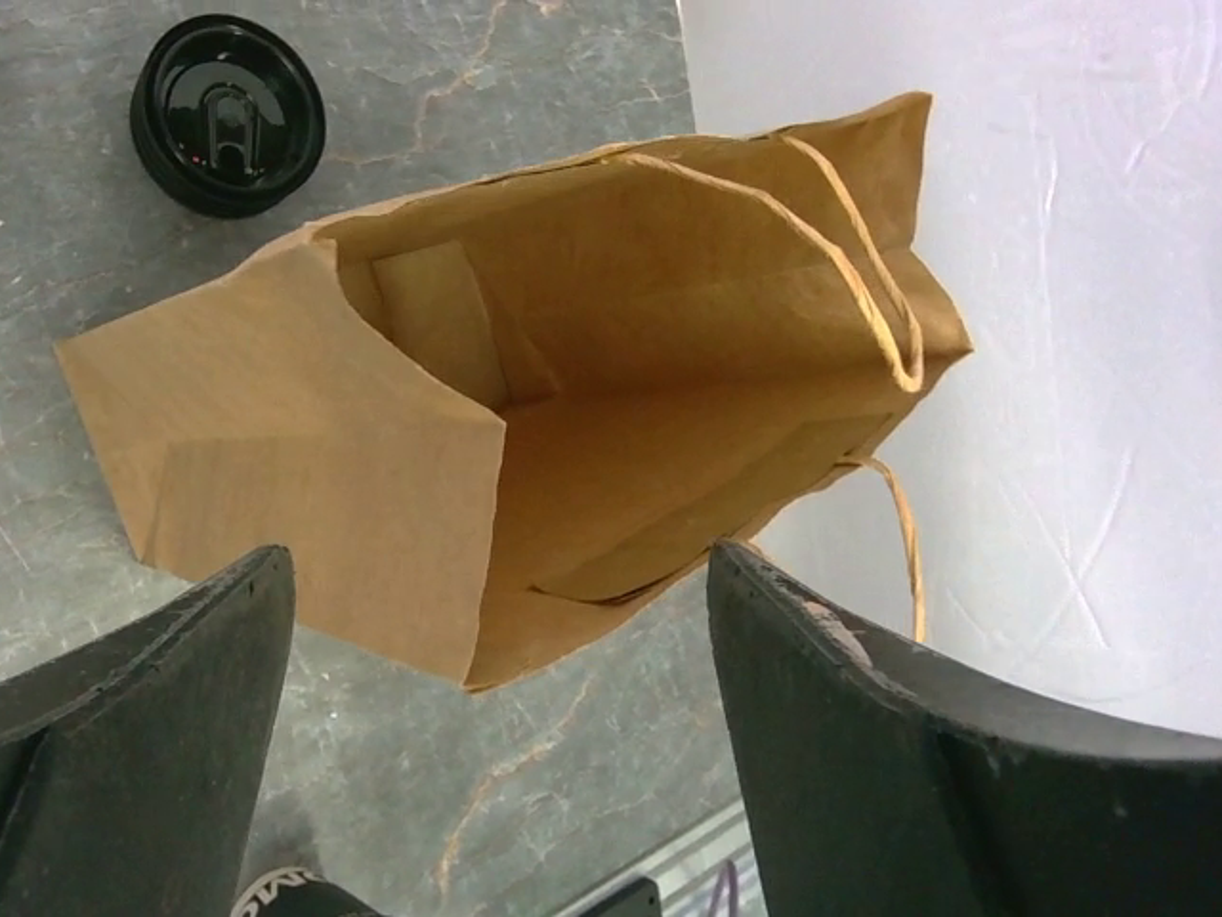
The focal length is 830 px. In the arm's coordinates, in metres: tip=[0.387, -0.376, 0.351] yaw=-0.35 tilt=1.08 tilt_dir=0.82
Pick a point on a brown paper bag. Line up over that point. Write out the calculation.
Brown paper bag: pixel (520, 381)
Spot straight below the gripper: (110, 536)
Offset right in the image ≈ 0.210 m
Offset up in the image ≈ 0.089 m
Image right, in the arm's axes = (cos(yaw), sin(yaw)) = (cos(-0.35), sin(-0.35)) = (0.939, -0.343)
Image up, in the arm's axes = (-sin(yaw), cos(yaw)) = (0.343, 0.939)
Move = offset right * image right + offset up * image up = 0.210 * (0.939, -0.343) + 0.089 * (0.343, 0.939) = (0.228, 0.012) m
New position = tip + move = (0.387, -0.376) + (0.228, 0.012) = (0.615, -0.364) m
Length of the move = sqrt(0.228^2 + 0.012^2) = 0.228 m
Already lined up (within 0.02 m)? 0.228 >= 0.02, so no
